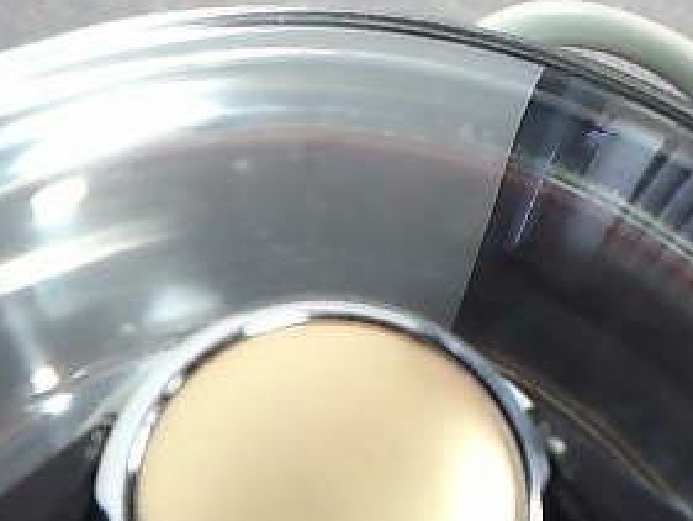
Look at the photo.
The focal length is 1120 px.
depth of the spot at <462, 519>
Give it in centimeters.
9.8 cm
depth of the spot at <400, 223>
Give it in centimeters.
22.1 cm
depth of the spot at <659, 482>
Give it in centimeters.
21.2 cm
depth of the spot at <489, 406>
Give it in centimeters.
10.4 cm
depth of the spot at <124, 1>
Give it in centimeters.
40.4 cm
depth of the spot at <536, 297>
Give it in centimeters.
22.0 cm
